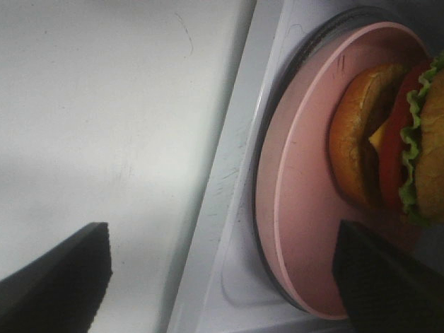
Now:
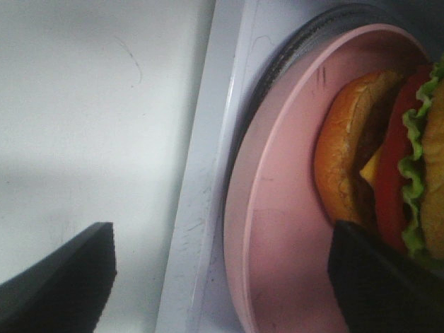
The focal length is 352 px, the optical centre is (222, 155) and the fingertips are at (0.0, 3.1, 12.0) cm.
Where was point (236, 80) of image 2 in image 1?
[273, 58]
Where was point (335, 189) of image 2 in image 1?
[346, 154]
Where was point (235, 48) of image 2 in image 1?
[274, 31]
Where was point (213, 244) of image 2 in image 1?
[243, 190]
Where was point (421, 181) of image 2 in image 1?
[417, 146]
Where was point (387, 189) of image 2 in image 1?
[390, 152]
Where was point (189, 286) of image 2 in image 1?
[221, 221]
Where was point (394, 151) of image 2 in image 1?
[398, 122]
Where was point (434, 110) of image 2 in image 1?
[432, 92]
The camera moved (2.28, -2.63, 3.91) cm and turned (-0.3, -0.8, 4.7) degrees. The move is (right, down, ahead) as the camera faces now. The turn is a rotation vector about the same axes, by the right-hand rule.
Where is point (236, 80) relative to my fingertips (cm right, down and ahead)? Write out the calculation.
Match in image 1: (273, 58)
Lens distortion: small
With the camera's turn undone = (273, 58) rotated by (0.3, 0.8, -4.7) degrees = (270, 52)
Disparity in x = 270 - 236 = 34 px
Pixels from centre = 270 - 222 = 48 px
Depth = (focal length * move right - pixels from centre * move ahead) / disparity = (352 * 2.28 - 48 * 3.91) / 34 = (802.56 - 187.68) / 34 = 614.88 / 34 = 18.1 cm
Right of the camera = (x - centre x) * depth / focal length = (236 - 222) * 18.1 / 352 = 0.7 cm
Down from the camera = (y - centre y) * depth / focal length = (80 - 155) * 18.1 / 352 = -3.9 cm
Offset = (right, down, depth) - fingertips = (0.7, -3.9, 18.1) - (0.0, 3.1, 12.0) = (0.7, -7.0, 6.1) cm
Is that point where the fingertips would close? no
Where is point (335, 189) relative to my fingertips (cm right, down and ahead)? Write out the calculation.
Match in image 1: (346, 154)
Lens distortion: small
With the camera's turn undone = (346, 154) rotated by (0.3, 0.8, -4.7) degrees = (351, 142)
Disparity in y = 142 - 189 = -47 px
Pixels from centre = 142 - 155 = -13 px
Depth = (focal length * move down - pixels from centre * move ahead) / disparity = (352 * (-2.63) - (-13) * 3.91) / (-47) = (-925.76 - (-50.83)) / (-47) = -874.93 / (-47) = 18.6 cm
Right of the camera = (x - centre x) * depth / focal length = (335 - 222) * 18.6 / 352 = 6.0 cm
Down from the camera = (y - centre y) * depth / focal length = (189 - 155) * 18.6 / 352 = 1.8 cm
Offset = (right, down, depth) - fingertips = (6.0, 1.8, 18.6) - (0.0, 3.1, 12.0) = (6.0, -1.3, 6.6) cm
Is that point where the fingertips would close? no
